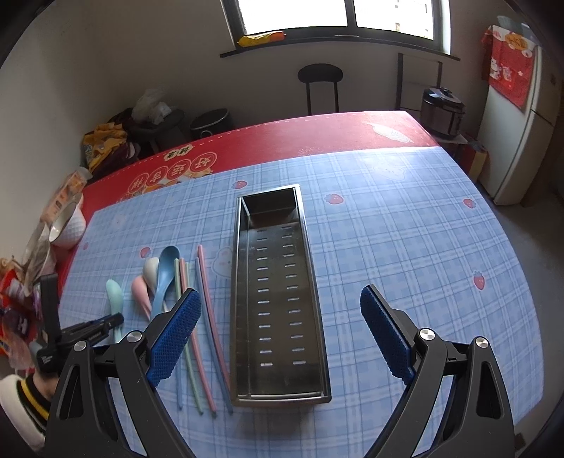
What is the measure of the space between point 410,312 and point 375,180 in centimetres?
23.5

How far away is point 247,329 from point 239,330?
2.9 cm

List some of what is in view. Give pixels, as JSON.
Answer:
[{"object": "metal tray", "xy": [313, 317]}]

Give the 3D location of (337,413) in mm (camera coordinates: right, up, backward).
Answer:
(63, -191, -166)

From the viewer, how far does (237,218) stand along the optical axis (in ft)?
0.979

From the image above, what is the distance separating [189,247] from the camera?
1.104 feet

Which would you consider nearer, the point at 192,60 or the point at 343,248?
the point at 343,248

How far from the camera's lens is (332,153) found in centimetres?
41.8

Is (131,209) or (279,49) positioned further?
(279,49)

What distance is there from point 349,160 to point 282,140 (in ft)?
0.568

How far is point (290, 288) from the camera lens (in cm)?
26.8

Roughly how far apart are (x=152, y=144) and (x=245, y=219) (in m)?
1.043

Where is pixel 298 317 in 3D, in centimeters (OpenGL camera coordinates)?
(2.4, -9.8, -24.2)

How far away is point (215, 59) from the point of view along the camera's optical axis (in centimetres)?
86.2

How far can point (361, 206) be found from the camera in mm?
324

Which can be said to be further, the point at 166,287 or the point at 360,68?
the point at 360,68

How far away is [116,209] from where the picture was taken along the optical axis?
0.462 metres

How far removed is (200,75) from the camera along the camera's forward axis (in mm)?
925
